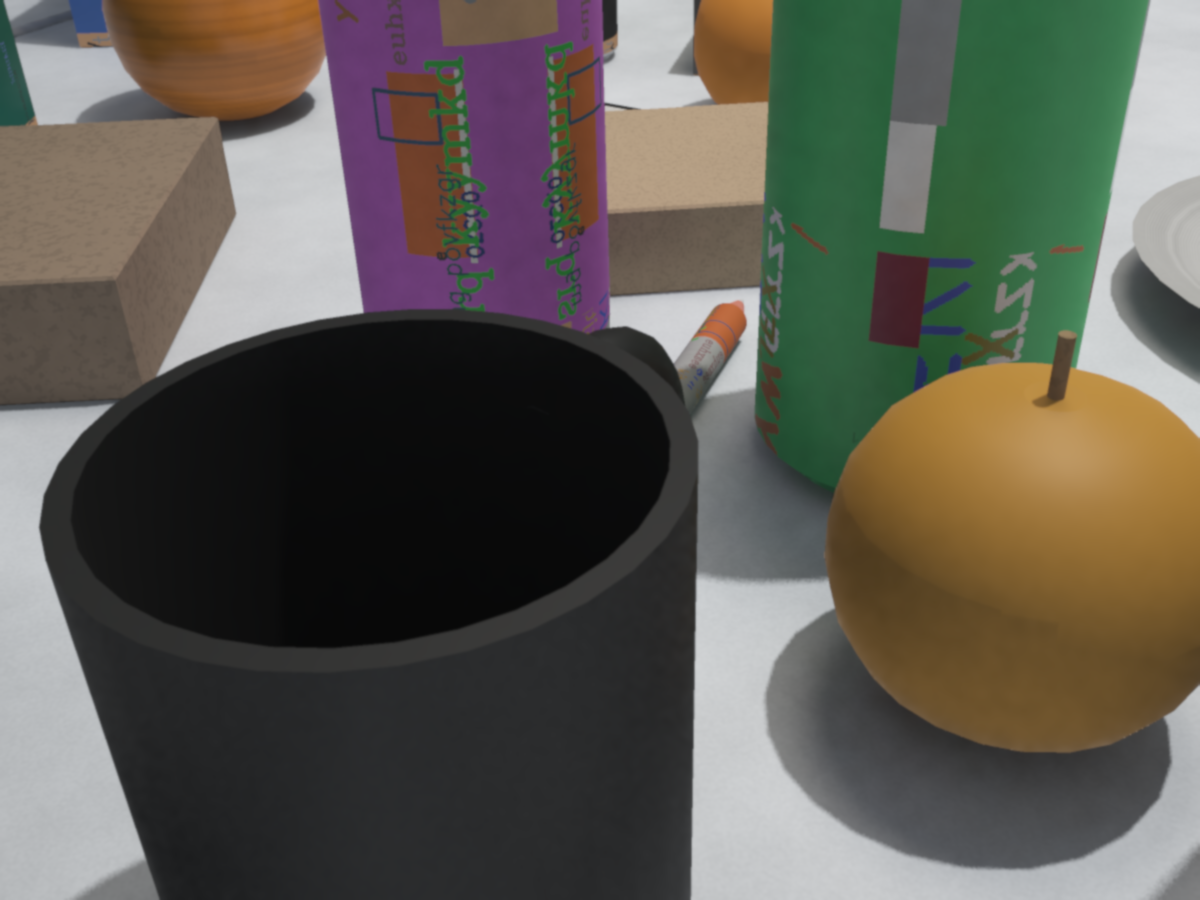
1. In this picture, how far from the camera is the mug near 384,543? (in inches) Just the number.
7.0
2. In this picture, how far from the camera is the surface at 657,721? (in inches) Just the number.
5.2
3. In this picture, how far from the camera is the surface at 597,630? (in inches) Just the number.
4.5
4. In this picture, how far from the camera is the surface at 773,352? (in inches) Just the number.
10.1
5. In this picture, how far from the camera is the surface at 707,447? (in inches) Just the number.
11.1
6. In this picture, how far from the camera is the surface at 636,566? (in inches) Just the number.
4.6
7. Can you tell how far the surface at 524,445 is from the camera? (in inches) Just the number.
6.6
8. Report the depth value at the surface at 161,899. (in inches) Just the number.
5.7
